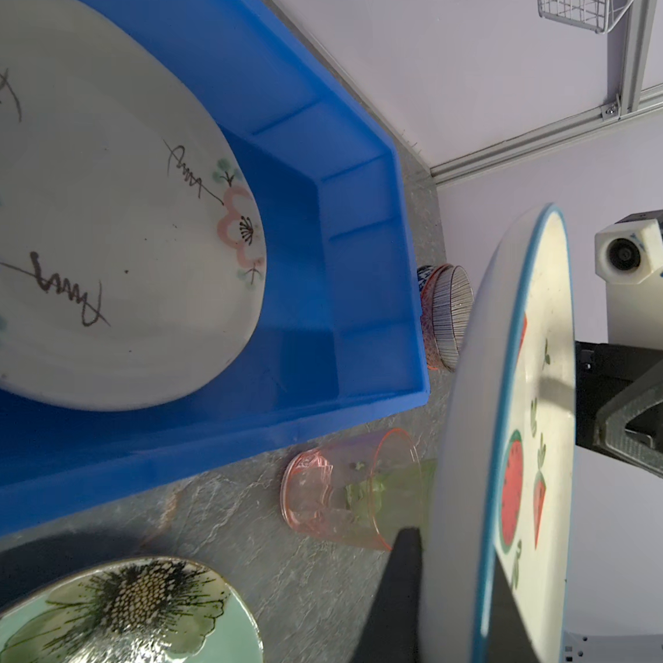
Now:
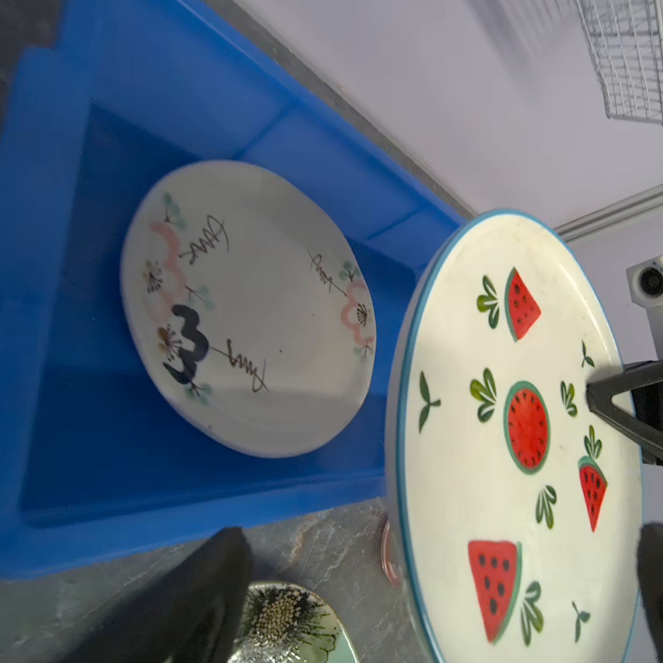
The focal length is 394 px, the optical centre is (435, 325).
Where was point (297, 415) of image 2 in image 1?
[157, 354]
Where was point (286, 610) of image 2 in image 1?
[155, 586]
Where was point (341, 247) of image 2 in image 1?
[213, 139]
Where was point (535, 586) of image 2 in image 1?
hidden
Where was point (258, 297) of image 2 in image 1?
[84, 195]
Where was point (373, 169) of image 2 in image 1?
[252, 30]
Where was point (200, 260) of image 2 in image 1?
out of view
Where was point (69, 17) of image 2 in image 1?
out of view
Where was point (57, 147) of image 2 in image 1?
out of view
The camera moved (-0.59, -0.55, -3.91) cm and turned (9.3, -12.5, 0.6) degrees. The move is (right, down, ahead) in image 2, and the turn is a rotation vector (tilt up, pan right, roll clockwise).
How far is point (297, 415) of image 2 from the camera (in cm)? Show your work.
Same point in image 1: (157, 354)
Lens distortion: small
With the camera's turn undone = (157, 354) rotated by (-9.3, 12.5, -0.6) degrees = (266, 415)
Shift in x = 266 - 297 = -31 px
Pixels from centre = 266 - 435 = -169 px
Depth = (focal length * move right - pixels from centre * move ahead) / shift = (394 * (-0.59) - (-169) * (-3.91)) / (-31) = (-232.46 - 660.79) / (-31) = -893.25 / (-31) = 28.8 cm
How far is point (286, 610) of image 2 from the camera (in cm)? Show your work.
Same point in image 1: (155, 586)
Lens distortion: small, but non-square pixels can throw off triangulation
Depth by eye ~ 24.9 cm
